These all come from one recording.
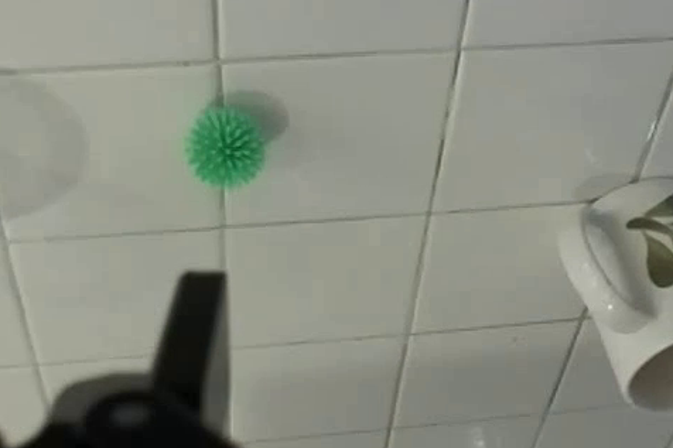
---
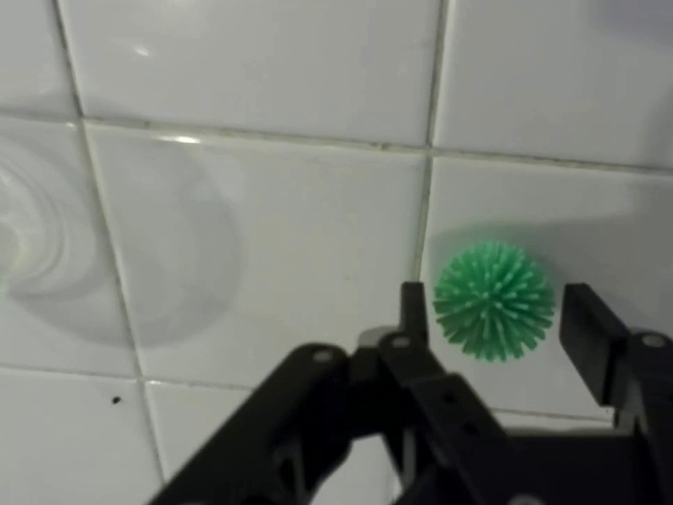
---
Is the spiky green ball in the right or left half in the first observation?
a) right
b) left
b)
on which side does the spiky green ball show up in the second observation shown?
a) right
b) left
a)
